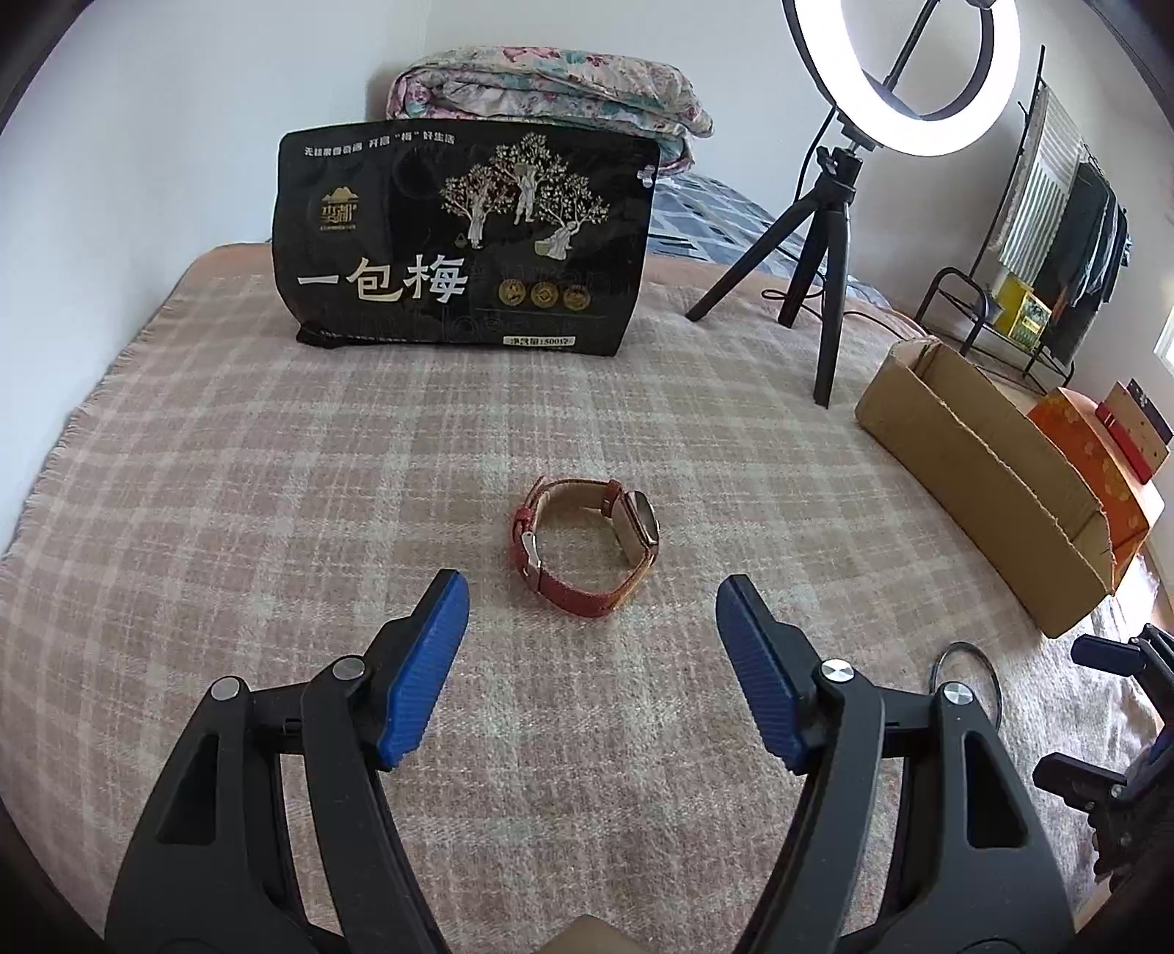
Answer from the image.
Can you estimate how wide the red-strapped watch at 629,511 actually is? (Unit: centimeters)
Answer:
Probably around 5.7 centimeters.
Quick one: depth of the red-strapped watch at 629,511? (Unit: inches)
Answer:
Approximately 7.3 inches.
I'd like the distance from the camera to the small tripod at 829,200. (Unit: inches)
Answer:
Estimated at 10.3 inches.
